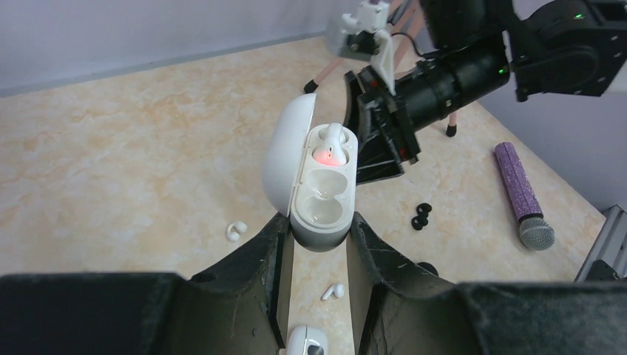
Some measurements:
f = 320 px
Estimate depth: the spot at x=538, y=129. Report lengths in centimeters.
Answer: 76.8
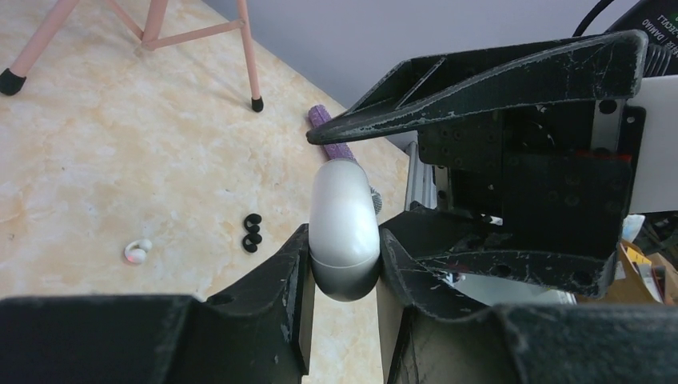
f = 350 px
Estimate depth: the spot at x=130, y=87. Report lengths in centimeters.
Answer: 47.7
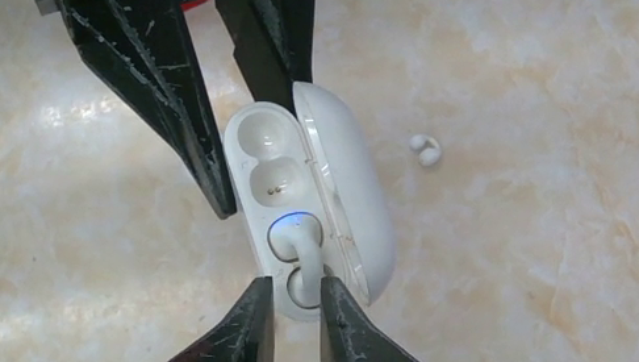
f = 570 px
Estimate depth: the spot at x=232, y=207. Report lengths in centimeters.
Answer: 18.1
